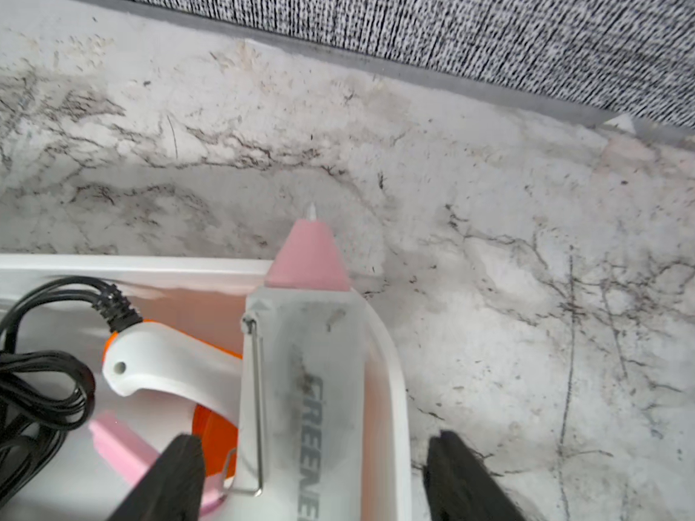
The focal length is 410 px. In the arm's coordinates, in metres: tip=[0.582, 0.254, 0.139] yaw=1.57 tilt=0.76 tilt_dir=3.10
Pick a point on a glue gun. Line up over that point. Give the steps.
Glue gun: pixel (301, 381)
Spot straight below the gripper: (315, 441)
Error right in the picture ≈ -0.004 m
Error up in the picture ≈ 0.016 m
Picture right, in the arm's axes = (cos(yaw), sin(yaw)) = (cos(1.57), sin(1.57)) = (0.001, 1.000)
Picture up, in the arm's axes = (-sin(yaw), cos(yaw)) = (-1.000, 0.001)
Move = error right * picture right + error up * picture up = -0.004 * (0.001, 1.000) + 0.016 * (-1.000, 0.001) = (-0.016, -0.004) m
Goal = tip + move = (0.582, 0.254) + (-0.016, -0.004) = (0.566, 0.250) m
Distance to move = sqrt((-0.016)^2 + (-0.004)^2) = 0.016 m
Lined up before moving (within 0.02 m)? 0.016 < 0.02, so yes
